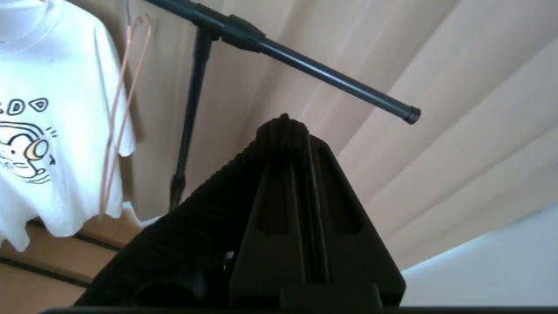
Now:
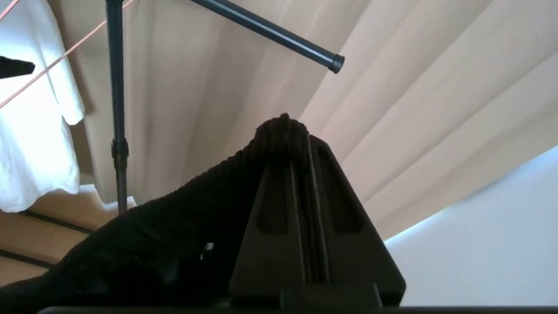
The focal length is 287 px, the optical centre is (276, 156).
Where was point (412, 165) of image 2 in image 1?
[454, 191]
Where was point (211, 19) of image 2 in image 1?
[262, 57]
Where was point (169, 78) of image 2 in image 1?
[217, 111]
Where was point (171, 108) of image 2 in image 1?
[215, 137]
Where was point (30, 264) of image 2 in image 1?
[72, 286]
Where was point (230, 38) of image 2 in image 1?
[280, 74]
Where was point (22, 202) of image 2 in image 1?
[72, 227]
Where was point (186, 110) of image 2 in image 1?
[229, 139]
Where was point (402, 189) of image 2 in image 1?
[441, 214]
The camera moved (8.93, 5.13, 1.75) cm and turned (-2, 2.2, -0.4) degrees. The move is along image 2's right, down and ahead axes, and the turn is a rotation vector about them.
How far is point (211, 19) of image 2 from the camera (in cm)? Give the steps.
Same point in image 1: (262, 57)
Lens distortion: small
Without the rotation = (262, 57) rotated by (2, -2.2, 0.4) degrees = (251, 45)
Shift in x = 251 − 211 = 40 px
Pixels from centre = 251 − 276 = -25 px
Depth = (focal length × move right − pixels from centre × move ahead) / shift = (287 × 8.93 − (-25) × 1.75) / 40 = (2562.91 − (-43.75)) / 40 = 2606.66 / 40 = 65.2 cm
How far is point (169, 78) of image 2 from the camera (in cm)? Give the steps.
Same point in image 1: (217, 111)
Lens distortion: small
Without the rotation = (217, 111) rotated by (2, -2.2, 0.4) degrees = (205, 100)
Shift in x = 205 − 169 = 36 px
Pixels from centre = 205 − 276 = -71 px
Depth = (focal length × move right − pixels from centre × move ahead) / shift = (287 × 8.93 − (-71) × 1.75) / 36 = (2562.91 − (-124.25)) / 36 = 2687.16 / 36 = 74.6 cm
